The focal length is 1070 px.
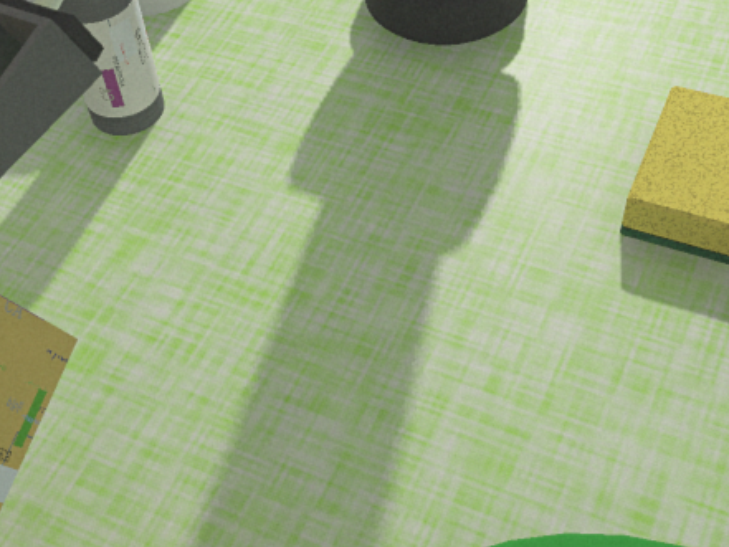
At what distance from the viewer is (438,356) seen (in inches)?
20.90

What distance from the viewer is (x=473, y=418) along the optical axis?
508 mm

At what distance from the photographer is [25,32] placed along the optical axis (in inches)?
12.80

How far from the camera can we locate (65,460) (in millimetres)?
504

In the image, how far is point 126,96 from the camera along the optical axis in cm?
61.9

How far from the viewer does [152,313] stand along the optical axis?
556 mm
